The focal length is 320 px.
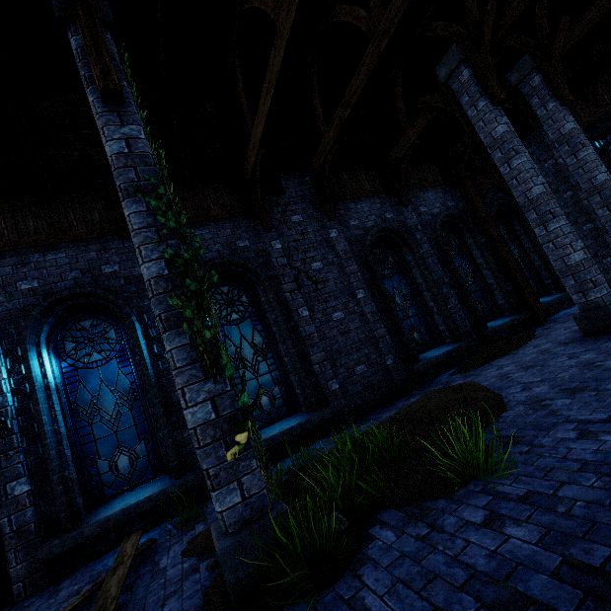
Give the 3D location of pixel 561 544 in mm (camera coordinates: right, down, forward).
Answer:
(1622, 1515, 1990)

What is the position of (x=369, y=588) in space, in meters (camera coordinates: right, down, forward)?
(0.46, 2.04, 2.27)

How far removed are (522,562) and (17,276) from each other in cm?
845

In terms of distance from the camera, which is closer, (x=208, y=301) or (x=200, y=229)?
(x=208, y=301)

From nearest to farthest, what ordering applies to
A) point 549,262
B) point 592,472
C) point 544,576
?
point 544,576, point 592,472, point 549,262

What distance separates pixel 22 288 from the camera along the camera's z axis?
20.2 ft

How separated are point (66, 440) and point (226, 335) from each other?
11.6 ft

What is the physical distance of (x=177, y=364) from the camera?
3152mm

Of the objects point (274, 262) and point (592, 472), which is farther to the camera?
point (274, 262)

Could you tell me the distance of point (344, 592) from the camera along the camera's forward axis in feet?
7.63

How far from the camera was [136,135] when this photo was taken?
149 inches

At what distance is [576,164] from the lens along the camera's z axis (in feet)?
27.8

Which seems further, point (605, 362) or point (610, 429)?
point (605, 362)

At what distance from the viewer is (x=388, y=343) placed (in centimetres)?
858

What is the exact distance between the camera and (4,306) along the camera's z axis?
5979mm

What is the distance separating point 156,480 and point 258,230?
6.07m

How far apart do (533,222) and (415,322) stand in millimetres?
3983

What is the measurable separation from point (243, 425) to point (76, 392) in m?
5.08

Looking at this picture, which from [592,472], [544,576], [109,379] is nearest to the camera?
[544,576]

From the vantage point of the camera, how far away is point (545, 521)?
2222 millimetres

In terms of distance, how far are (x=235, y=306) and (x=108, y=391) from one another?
10.5 feet

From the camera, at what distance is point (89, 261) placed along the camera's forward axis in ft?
22.1

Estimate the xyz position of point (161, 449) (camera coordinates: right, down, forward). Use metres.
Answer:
(-2.76, 2.76, 6.06)
